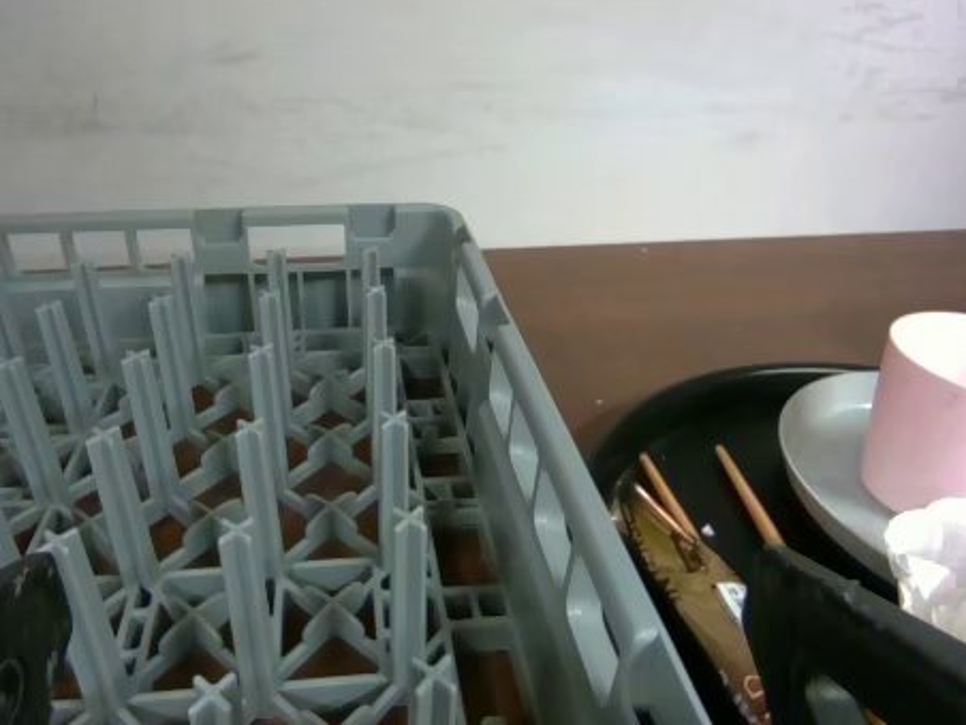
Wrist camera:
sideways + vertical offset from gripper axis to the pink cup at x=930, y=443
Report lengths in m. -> right by 0.229 metres, down by 0.102 metres
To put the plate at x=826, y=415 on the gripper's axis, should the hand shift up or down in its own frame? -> down
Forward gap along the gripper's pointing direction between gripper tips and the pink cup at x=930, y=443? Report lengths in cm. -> 18.2 centimetres
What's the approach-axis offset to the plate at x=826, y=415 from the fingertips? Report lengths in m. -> 0.259 metres
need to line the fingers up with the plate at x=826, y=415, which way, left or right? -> right
